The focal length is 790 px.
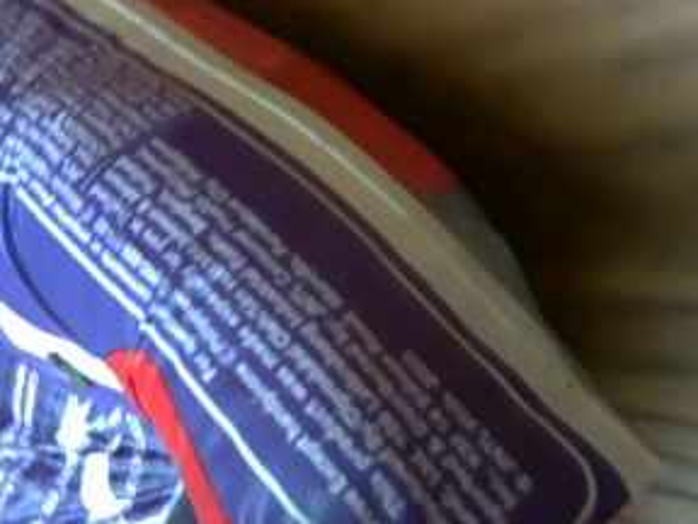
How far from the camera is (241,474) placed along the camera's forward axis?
69 mm

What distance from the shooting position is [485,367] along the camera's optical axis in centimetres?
7.4

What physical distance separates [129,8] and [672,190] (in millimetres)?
70

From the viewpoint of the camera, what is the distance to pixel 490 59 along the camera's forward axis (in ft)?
0.342

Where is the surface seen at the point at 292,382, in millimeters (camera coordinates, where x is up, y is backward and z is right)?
(-10, -70, -5)

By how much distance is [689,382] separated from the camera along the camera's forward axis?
107 mm

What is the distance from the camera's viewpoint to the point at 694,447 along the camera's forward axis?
0.111m

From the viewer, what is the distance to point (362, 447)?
0.068 m

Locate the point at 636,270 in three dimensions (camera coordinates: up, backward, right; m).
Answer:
(-0.001, -0.105, 0.037)

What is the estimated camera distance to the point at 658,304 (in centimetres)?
10.5

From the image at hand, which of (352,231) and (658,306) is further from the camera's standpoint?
(658,306)

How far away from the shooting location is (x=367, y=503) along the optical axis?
6.6cm

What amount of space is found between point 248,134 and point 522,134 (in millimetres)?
42

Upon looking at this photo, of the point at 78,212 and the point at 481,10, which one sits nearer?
the point at 78,212

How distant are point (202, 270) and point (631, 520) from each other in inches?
3.34

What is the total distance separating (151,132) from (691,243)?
0.066 meters

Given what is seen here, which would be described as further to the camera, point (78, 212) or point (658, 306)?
point (658, 306)

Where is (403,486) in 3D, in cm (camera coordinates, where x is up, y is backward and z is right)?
(-1.8, -6.7, 0.4)

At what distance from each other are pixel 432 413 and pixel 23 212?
4.8 cm

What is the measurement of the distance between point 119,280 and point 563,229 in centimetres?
6.1

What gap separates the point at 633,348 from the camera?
0.363 feet
